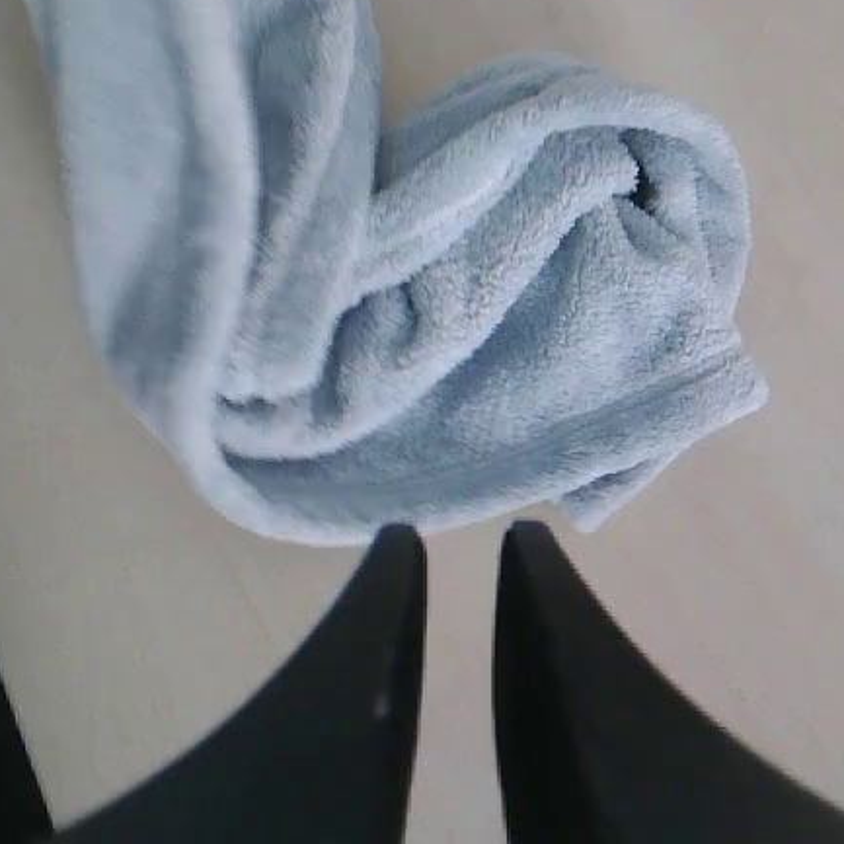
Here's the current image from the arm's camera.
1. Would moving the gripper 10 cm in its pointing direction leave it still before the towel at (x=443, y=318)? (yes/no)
Yes.
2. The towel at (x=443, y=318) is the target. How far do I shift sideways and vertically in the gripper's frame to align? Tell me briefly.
The gripper should go 0.7 cm left and 2.8 cm down.
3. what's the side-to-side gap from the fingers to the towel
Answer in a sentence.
The TCP must translate sideways to align with the towel, by 0.7 cm left.
